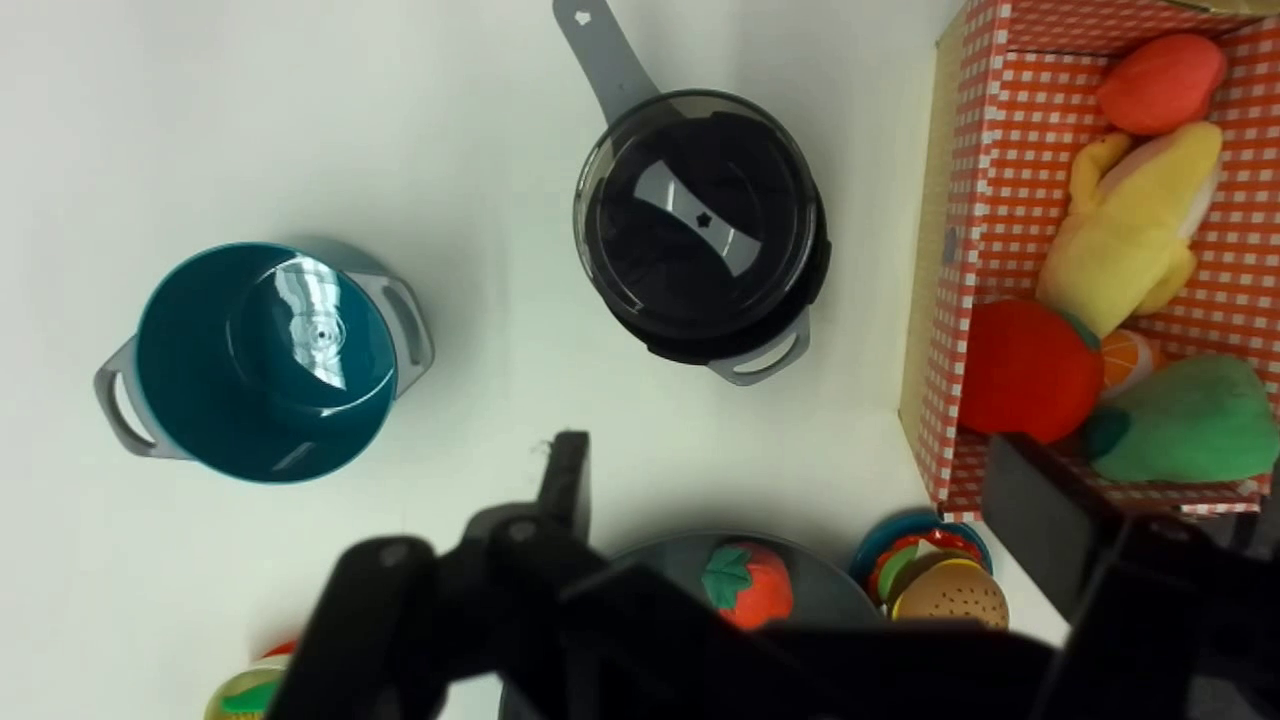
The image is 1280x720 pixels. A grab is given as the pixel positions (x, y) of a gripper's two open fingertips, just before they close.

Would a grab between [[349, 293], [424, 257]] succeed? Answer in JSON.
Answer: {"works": true}

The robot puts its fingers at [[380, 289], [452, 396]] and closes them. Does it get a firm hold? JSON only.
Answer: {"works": false, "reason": "finger_hits_object"}

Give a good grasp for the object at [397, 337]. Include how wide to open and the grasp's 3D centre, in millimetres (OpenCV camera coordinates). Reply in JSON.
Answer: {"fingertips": [[369, 317], [443, 283]], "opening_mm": 41, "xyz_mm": [-118, -30, 364]}

